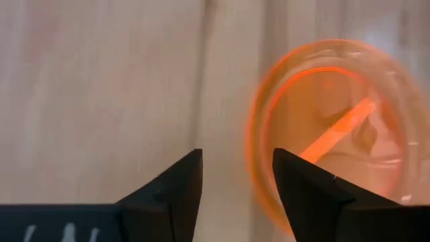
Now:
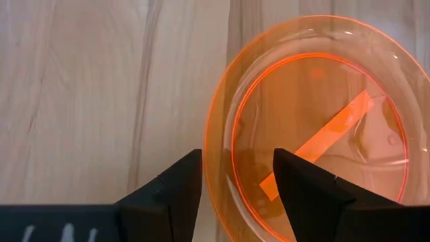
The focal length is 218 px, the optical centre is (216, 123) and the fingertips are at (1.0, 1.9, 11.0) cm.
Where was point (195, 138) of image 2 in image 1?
[236, 135]
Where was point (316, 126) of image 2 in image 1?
[326, 127]
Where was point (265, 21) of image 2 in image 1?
[289, 45]
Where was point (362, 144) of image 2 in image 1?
[364, 143]
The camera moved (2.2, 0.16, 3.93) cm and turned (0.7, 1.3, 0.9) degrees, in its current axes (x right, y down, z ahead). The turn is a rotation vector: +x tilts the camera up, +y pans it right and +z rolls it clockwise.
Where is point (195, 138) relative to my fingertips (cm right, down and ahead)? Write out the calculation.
In image 1: (236, 135)
Lens distortion: small
Without the rotation = (236, 135) rotated by (-0.7, -1.3, -0.9) degrees = (231, 137)
Shift in x = 231 - 195 = 36 px
Pixels from centre = 231 - 216 = 15 px
Depth = (focal length * move right - pixels from centre * move ahead) / shift = (218 * 2.2 - 15 * 3.93) / 36 = (479.6 - 58.95) / 36 = 420.65 / 36 = 11.7 cm
Right of the camera = (x - centre x) * depth / focal length = (195 - 216) * 11.7 / 218 = -1.1 cm
Down from the camera = (y - centre y) * depth / focal length = (138 - 123) * 11.7 / 218 = 0.8 cm
From the fingertips = (right, down, depth) - fingertips = (-1.1, 0.8, 11.7) - (1.0, 1.9, 11.0) = (-2.1, -1.1, 0.7) cm
Is that point where the fingertips would close? maybe
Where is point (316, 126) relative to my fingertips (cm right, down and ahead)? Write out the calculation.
In image 1: (326, 127)
Lens distortion: small
Without the rotation = (326, 127) rotated by (-0.7, -1.3, -0.9) degrees = (320, 128)
Shift in x = 320 - 316 = 4 px, too small to triangulate
Estimated depth: about 12.7 cm
Right of the camera = (x - centre x) * depth / focal length = (316 - 216) * 12.7 / 218 = 5.8 cm
Down from the camera = (y - centre y) * depth / focal length = (126 - 123) * 12.7 / 218 = 0.2 cm
From the fingertips = (right, down, depth) - fingertips = (5.8, 0.2, 12.7) - (1.0, 1.9, 11.0) = (4.8, -1.7, 1.7) cm
Is that point where the fingertips would close? no
